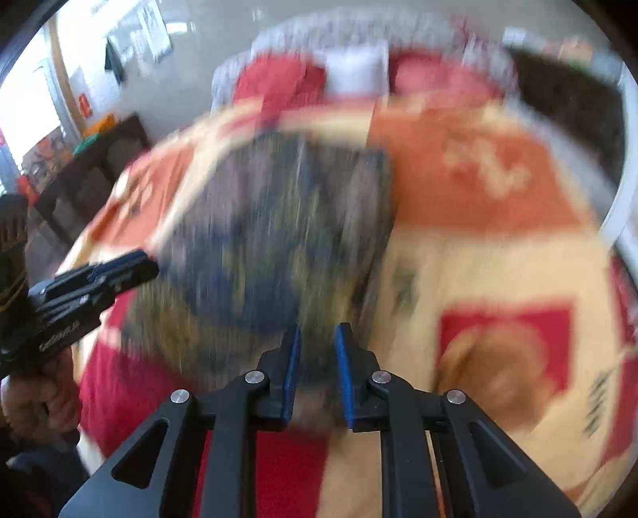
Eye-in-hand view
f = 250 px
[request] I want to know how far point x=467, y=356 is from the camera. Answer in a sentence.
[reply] The range from the camera to point x=467, y=356 is 0.166 metres.
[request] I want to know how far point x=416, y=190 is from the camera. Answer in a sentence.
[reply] The range from the camera to point x=416, y=190 is 0.248 metres.
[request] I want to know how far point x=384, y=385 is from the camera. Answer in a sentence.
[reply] The range from the camera to point x=384, y=385 is 0.072 metres.
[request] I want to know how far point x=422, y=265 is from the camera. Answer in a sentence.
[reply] The range from the camera to point x=422, y=265 is 0.216 metres.
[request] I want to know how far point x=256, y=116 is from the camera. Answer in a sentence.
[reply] The range from the camera to point x=256, y=116 is 0.444 metres.
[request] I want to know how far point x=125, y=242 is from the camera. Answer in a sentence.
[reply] The range from the camera to point x=125, y=242 is 0.325 metres.
